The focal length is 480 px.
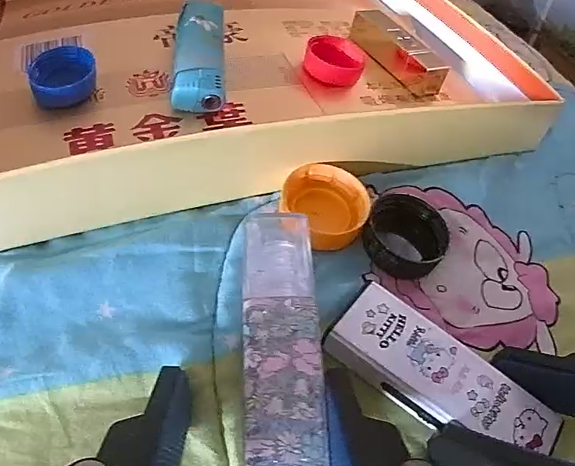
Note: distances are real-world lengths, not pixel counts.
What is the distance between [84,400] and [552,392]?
13.4 centimetres

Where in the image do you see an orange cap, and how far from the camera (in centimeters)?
(326, 204), 16.7 centimeters

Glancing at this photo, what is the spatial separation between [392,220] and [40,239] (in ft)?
0.39

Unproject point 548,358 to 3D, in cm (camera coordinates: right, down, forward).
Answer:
(7.9, 3.6, 12.4)

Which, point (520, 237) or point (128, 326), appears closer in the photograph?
point (128, 326)

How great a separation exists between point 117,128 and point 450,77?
0.611ft

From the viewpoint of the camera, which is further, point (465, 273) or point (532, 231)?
point (532, 231)

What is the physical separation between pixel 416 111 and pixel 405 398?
0.10 m

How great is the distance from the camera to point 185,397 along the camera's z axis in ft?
0.37

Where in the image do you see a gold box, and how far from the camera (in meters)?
(398, 53), 0.233 meters

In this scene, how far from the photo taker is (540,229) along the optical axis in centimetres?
18.9

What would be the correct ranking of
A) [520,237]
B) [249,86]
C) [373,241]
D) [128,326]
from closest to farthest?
[128,326]
[373,241]
[520,237]
[249,86]

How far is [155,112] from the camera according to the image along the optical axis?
7.52 inches

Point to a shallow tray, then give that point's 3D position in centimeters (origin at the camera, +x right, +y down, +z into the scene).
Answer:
(127, 199), at (-5.0, -1.1, 14.5)

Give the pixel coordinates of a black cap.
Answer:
[405, 235]

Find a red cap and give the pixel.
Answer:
[333, 59]

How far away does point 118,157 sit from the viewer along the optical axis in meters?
0.13

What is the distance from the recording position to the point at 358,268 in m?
0.16

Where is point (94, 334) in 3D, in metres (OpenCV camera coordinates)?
(-0.055, 0.029, 0.127)

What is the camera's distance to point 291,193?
16.3 cm

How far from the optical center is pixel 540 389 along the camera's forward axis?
0.12 m

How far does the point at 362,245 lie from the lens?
16.5cm

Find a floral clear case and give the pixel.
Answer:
(282,370)
